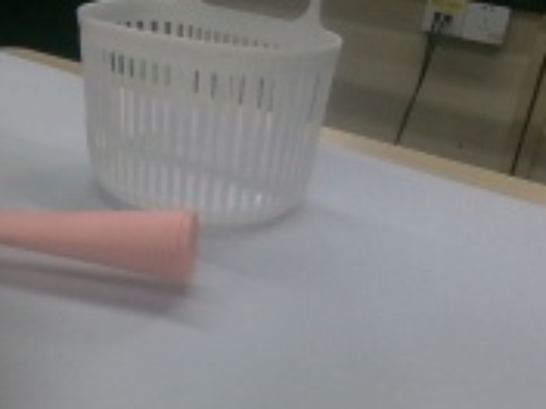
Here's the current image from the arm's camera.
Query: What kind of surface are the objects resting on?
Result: A pale, plain tabletop
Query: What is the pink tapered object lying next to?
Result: The pink tapered object is next to a white slotted basket.
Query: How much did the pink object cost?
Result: Can't tell from the photo
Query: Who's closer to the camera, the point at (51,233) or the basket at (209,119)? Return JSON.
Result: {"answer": "point at (51,233)"}
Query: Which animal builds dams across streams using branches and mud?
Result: The beaver
